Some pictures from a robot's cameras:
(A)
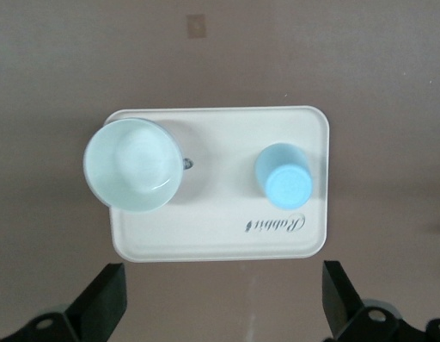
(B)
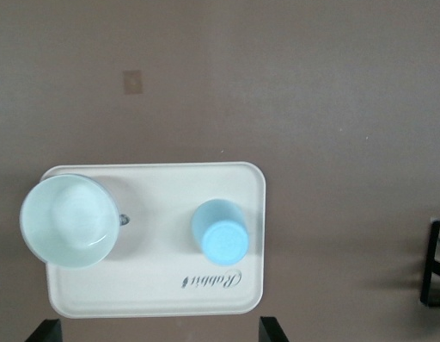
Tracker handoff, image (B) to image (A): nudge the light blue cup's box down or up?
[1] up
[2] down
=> 1
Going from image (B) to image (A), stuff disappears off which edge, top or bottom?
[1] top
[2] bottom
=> 1
